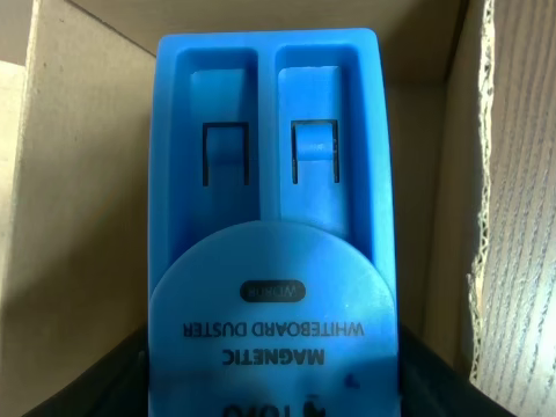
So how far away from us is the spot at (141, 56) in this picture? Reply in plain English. It's roughly 0.154 meters from the lens.
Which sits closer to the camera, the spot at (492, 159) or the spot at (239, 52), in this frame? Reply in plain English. Going with the spot at (239, 52).
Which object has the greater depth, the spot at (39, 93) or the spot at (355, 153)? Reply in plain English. The spot at (39, 93), I'd say.
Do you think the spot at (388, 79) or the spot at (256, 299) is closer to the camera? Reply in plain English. The spot at (256, 299) is closest.
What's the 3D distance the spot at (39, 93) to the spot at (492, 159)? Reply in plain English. Close to 0.179 meters.
